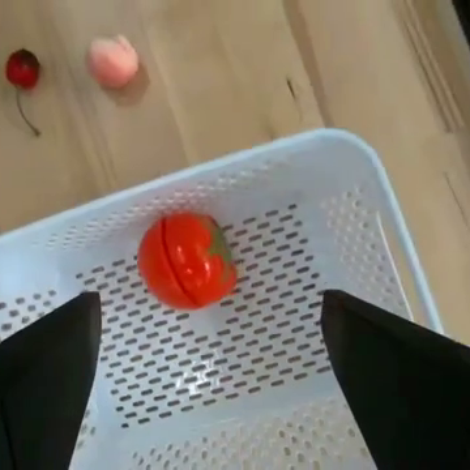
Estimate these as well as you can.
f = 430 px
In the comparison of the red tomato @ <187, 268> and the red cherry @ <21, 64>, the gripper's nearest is the red tomato.
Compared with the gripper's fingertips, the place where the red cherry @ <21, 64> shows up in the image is higher.
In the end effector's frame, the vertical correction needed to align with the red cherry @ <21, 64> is 6.4 cm up.
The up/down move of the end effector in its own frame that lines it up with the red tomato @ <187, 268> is 3.6 cm down.
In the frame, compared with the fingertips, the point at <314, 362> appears lower.
